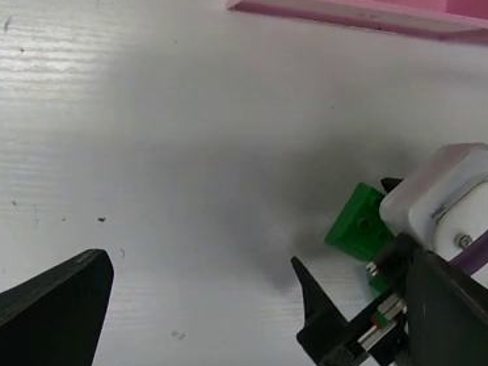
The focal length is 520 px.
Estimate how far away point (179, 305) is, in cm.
33.7
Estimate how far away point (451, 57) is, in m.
0.346
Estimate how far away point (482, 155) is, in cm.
17.4
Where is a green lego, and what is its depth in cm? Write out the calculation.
Location: (358, 232)
Endpoints: (348, 254), (381, 201)
Size in the image = sqrt((381 - 348)^2 + (254 - 201)^2) = 62 px
Physical size: about 4.1 cm
Distance = focal length * physical size / size in the image = 520 * 4.1 / 62 = 34.4 cm
